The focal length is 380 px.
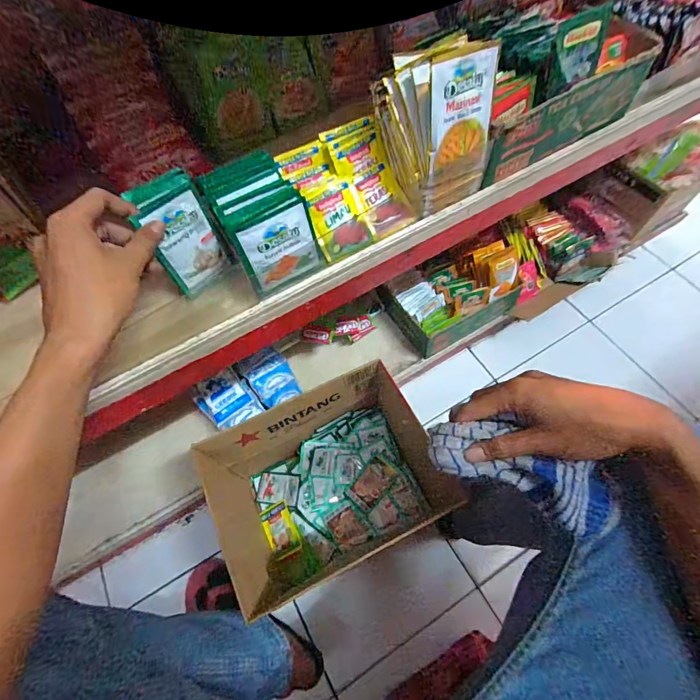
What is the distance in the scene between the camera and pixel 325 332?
77.5 cm

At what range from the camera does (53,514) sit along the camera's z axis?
0.257 m

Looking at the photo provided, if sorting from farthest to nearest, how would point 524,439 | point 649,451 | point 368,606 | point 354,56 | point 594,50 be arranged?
point 368,606 > point 354,56 > point 594,50 > point 524,439 > point 649,451

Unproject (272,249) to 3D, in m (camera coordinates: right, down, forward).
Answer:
(-0.077, -0.099, 0.377)

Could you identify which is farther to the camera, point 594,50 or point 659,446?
point 594,50

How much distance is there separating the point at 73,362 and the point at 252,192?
0.742 feet

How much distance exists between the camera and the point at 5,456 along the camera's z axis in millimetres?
230

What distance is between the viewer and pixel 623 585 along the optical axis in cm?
30.1

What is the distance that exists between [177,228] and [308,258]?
13.0 centimetres

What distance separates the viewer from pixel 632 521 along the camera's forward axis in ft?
0.993

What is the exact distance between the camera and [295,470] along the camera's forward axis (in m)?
0.776

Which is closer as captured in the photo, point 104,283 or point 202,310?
point 104,283

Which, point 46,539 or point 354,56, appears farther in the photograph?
point 354,56

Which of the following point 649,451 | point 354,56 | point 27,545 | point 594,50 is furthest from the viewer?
point 354,56

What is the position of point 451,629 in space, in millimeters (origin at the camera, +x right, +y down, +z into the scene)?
(175, 481, 657)

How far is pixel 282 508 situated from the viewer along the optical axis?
74.1 cm

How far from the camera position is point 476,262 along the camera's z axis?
78.6cm

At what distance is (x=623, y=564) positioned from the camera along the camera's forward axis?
303mm

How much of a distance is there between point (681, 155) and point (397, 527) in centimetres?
101.5

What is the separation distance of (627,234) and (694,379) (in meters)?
0.571

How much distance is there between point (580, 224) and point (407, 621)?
95.8cm

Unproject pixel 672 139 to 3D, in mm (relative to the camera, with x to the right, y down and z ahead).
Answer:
(714, -466, 844)

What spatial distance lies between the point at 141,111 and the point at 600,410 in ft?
2.022
